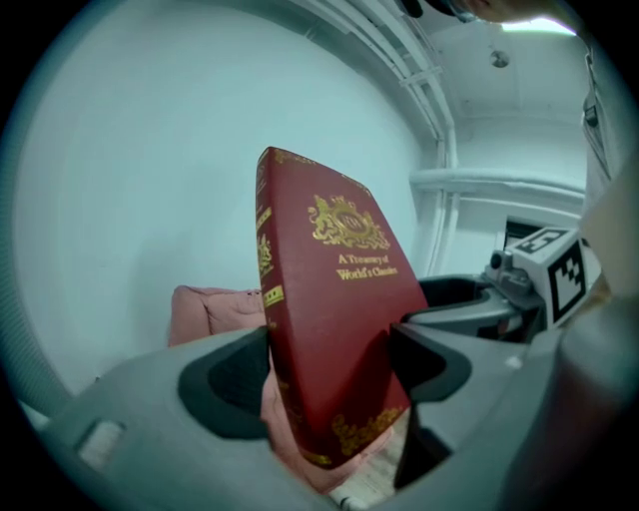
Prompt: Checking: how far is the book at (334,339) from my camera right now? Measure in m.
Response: 0.075

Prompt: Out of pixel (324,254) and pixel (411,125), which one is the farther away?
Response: pixel (411,125)

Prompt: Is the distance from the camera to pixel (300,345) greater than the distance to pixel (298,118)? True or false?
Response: false

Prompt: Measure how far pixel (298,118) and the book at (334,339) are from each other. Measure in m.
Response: 1.126

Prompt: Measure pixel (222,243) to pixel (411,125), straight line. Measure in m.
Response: 2.542

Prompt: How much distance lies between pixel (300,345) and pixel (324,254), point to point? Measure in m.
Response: 0.058

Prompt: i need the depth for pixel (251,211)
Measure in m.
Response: 0.742

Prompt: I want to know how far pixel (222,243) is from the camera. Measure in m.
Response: 0.681

